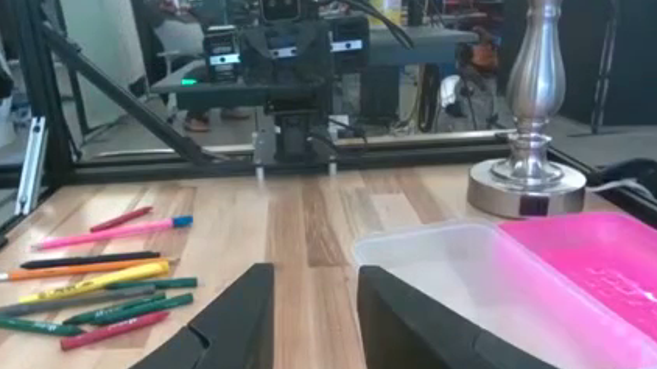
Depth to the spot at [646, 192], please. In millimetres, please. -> 615
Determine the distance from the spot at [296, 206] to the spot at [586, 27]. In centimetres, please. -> 398.2
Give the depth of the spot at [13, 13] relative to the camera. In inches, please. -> 25.6
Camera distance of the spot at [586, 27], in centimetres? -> 393.2
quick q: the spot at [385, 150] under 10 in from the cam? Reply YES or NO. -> NO
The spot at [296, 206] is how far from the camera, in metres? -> 0.636
